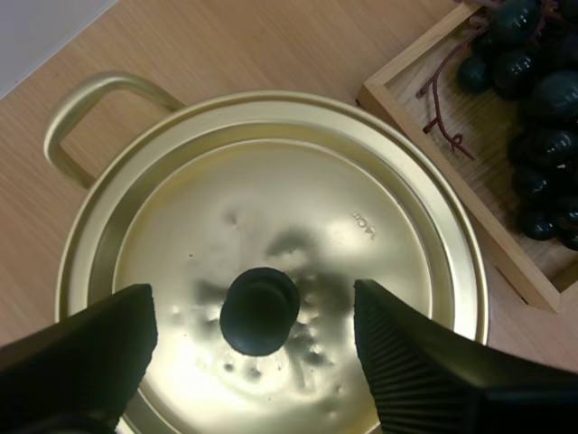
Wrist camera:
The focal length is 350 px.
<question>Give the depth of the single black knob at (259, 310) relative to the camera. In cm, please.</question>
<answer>roughly 11.3cm</answer>
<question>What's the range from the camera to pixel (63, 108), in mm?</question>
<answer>roughly 127mm</answer>
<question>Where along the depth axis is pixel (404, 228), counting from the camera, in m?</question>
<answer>roughly 0.143m</answer>
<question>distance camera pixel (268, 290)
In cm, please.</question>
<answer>roughly 11.4cm</answer>
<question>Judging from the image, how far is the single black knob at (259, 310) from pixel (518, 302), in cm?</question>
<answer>roughly 17.6cm</answer>
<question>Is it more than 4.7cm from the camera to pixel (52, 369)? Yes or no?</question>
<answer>yes</answer>
